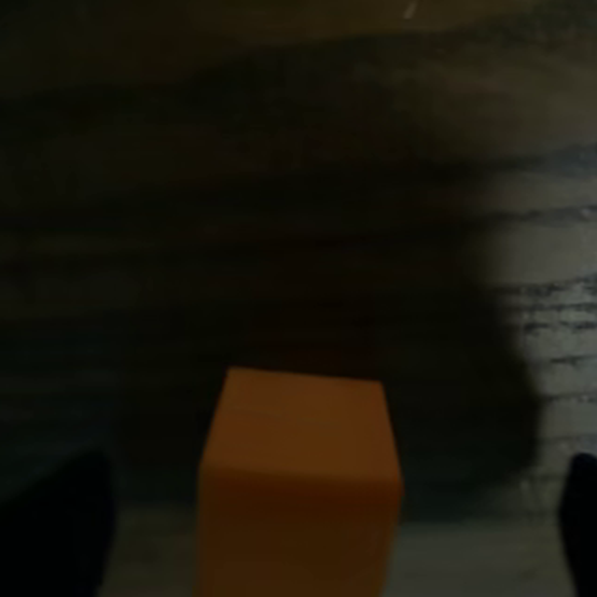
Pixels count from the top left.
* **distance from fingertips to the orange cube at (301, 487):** 0.024 meters
